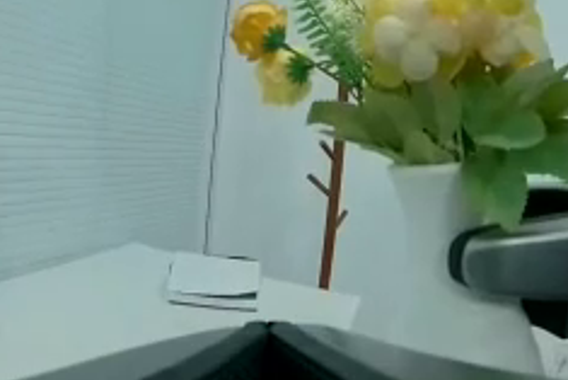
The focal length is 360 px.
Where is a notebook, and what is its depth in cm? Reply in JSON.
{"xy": [196, 279], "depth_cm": 60.6}
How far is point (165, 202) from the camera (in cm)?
105.7
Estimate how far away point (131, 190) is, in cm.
92.0
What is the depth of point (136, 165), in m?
0.93
